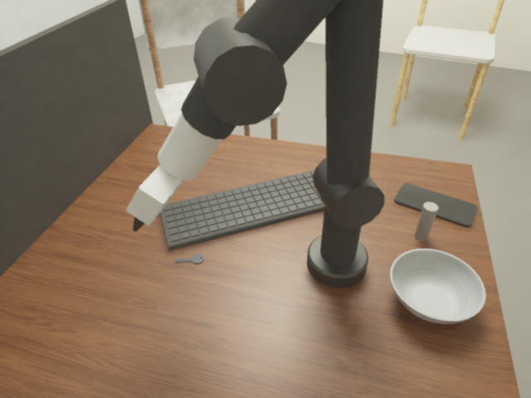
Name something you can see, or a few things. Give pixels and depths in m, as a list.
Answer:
- cylinder [426, 221]: 0.751 m
- bowl [437, 286]: 0.693 m

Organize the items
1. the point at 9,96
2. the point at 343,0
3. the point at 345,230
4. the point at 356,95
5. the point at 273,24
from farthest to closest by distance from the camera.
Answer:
1. the point at 9,96
2. the point at 345,230
3. the point at 356,95
4. the point at 343,0
5. the point at 273,24

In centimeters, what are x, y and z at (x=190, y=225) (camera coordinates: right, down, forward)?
(-15.1, 5.2, 80.5)

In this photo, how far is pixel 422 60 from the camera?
3129mm

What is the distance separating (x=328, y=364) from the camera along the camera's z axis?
1.947 feet

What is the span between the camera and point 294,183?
0.903m

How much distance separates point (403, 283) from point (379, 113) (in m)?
1.979

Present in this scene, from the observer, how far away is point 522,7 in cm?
274.0

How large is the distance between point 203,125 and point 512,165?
2086 millimetres

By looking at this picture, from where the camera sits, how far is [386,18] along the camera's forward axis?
3140 mm

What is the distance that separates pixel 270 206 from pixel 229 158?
9.14 inches

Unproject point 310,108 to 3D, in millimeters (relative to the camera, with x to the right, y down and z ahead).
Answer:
(288, -579, 2557)

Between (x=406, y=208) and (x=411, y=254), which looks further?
(x=406, y=208)

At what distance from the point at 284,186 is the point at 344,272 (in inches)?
10.90

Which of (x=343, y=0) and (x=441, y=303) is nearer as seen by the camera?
(x=343, y=0)

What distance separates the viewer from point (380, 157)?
1006 mm

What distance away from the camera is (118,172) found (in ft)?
3.211

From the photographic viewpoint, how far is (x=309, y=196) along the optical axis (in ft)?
2.848
